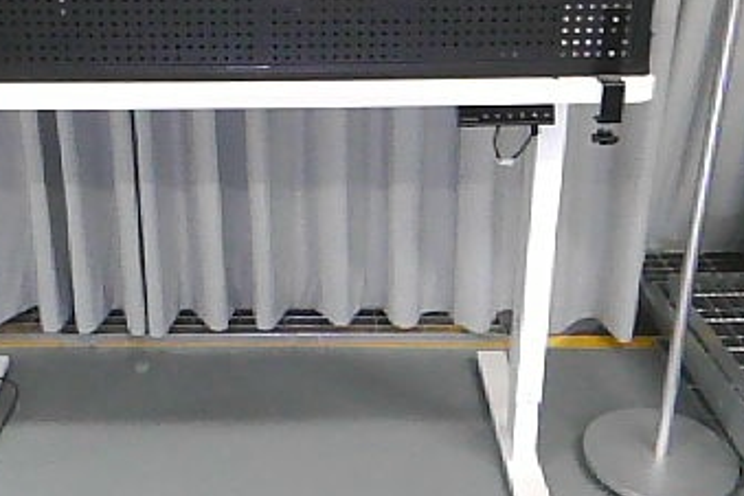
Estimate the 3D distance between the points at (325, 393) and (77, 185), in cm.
67.2
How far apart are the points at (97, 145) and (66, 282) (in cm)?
31.0
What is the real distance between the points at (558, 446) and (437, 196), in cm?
58.8
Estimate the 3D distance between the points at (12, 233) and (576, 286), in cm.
123.4
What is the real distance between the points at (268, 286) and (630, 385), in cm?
80.4
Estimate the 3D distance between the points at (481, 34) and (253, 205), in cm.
97.0
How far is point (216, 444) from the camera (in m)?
2.094
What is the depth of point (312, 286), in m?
2.385
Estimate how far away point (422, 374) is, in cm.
233.8
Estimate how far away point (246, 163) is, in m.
2.276
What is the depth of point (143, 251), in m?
2.294
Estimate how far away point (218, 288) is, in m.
2.338
